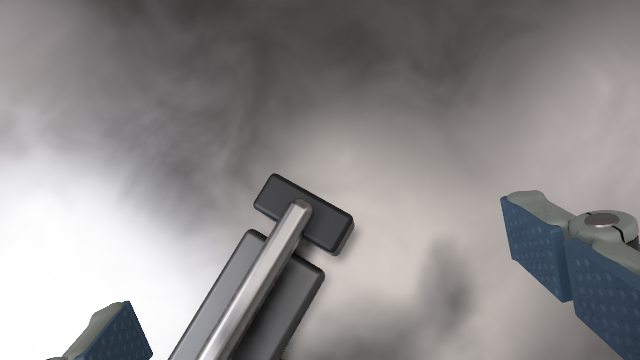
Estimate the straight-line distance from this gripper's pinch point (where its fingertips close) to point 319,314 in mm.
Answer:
84

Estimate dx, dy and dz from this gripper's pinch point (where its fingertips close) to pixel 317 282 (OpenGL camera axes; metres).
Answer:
(-0.001, -0.017, -0.069)

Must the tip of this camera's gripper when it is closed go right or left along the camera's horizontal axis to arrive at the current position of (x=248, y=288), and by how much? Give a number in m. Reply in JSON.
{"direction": "left", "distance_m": 0.034}

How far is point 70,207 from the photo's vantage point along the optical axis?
0.28m

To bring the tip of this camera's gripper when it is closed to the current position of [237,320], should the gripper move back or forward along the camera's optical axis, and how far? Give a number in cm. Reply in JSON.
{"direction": "forward", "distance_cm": 4.5}

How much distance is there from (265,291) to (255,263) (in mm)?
14

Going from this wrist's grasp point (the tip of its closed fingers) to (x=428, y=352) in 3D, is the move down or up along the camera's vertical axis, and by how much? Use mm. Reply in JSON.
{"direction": "down", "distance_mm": 52}

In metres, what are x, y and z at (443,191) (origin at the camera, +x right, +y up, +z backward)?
(0.068, -0.006, -0.253)

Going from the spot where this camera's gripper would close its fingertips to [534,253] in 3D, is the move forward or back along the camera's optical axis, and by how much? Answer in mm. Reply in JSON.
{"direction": "back", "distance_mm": 25}

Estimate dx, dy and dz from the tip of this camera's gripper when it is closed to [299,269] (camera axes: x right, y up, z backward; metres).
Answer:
(-0.011, -0.011, -0.071)

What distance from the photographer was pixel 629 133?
0.817 ft

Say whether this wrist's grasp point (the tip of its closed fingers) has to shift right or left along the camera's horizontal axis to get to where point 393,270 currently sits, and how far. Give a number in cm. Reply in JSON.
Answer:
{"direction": "right", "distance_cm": 3.9}

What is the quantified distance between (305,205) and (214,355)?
3.19 inches

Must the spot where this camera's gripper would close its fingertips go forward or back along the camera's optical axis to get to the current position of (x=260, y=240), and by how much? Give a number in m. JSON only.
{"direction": "forward", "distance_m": 0.077}

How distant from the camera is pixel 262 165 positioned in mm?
268

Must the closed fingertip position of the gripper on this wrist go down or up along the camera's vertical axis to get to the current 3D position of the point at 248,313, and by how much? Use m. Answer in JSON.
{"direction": "down", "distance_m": 0.027}

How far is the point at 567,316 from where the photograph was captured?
23.1 centimetres

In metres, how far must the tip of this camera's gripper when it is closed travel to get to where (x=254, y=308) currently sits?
0.06

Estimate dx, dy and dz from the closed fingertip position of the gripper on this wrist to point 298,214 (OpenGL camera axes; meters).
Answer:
(-0.010, 0.019, -0.054)
